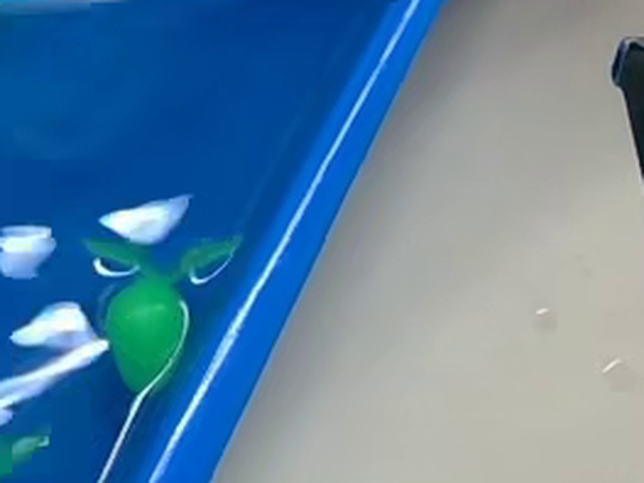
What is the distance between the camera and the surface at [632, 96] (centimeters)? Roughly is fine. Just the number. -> 10
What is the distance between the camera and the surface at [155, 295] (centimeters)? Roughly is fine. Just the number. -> 21
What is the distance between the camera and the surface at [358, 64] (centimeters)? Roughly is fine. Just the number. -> 20
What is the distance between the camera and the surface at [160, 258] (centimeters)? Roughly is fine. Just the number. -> 22
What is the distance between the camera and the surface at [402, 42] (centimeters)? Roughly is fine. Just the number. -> 20
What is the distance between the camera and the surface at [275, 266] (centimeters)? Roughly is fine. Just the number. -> 17
